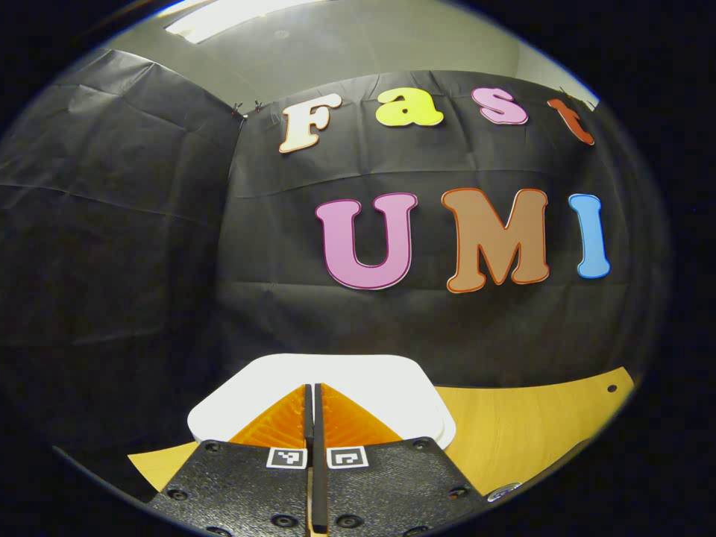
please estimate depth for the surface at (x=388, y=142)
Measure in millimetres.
Its depth is about 642 millimetres.

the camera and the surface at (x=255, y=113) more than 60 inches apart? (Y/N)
N

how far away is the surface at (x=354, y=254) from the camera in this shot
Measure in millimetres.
About 702 millimetres.

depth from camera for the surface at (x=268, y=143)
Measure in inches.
I'd estimate 31.0 inches.

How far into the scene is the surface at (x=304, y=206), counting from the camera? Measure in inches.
That's 29.7 inches.

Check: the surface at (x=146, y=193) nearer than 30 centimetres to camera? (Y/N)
N

